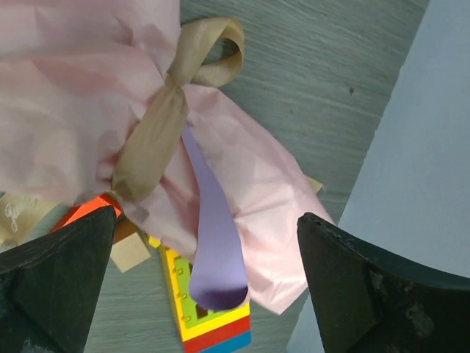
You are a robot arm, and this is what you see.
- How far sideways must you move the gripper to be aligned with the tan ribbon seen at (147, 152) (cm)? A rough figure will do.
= left 3
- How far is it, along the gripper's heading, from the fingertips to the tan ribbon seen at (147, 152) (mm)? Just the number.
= 26
